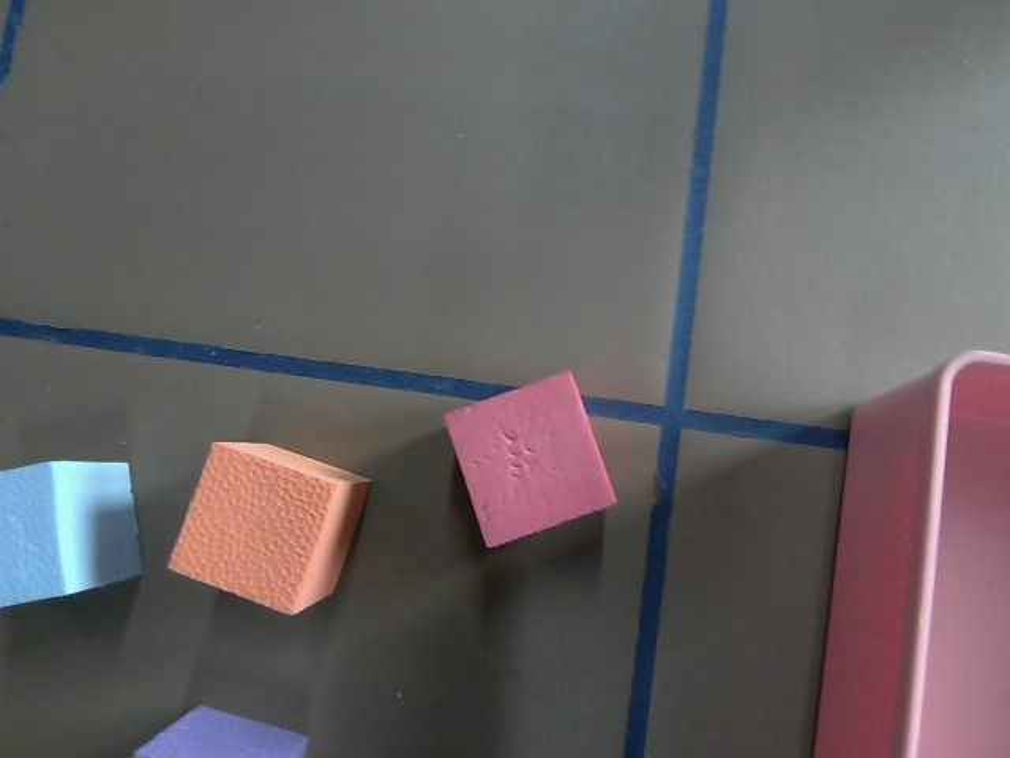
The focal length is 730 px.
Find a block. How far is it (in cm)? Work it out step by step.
Location: (527, 450)
Edge pixels: (506, 393), (551, 525)
Size in the image = √((551 - 506)² + (525 - 393)²) = 139 px
Real size ≈ 6.0 cm
Distance from the camera = focal length × real size / size in the image = 730 × 6.0 / 139 = 31.5 cm
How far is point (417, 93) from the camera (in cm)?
40.2
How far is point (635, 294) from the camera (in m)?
0.383
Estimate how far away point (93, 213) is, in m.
0.406
